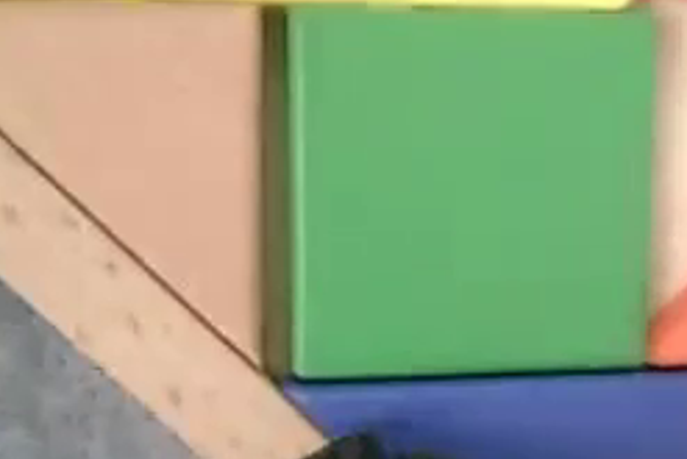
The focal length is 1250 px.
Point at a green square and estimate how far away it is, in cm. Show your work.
Location: (471, 148)
Endpoints: (290, 191), (649, 191)
Span in pixels = 649 − 290 = 359 px
Physical span ≈ 3.6 cm
Depth = focal length × physical span / span in pixels = 1250 × 3.6 / 359 = 12.5 cm
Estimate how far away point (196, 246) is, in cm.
12.0
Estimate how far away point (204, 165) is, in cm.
11.9
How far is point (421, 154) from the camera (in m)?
0.122
